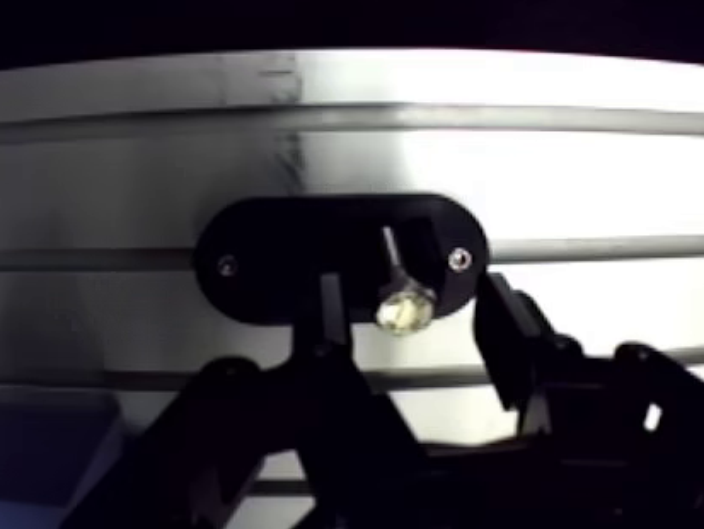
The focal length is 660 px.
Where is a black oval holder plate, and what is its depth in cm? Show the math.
Pixel: (261, 258)
Edges: (191, 265), (489, 253)
Apparent size = sqrt((489 - 191)**2 + (265 - 253)**2) = 298 px
Physical size ~ 10.6 cm
Distance from the camera = focal length * physical size / apparent size = 660 * 10.6 / 298 = 23.5 cm
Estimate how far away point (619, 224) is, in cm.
23.2
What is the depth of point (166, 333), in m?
0.245
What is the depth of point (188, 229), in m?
0.236
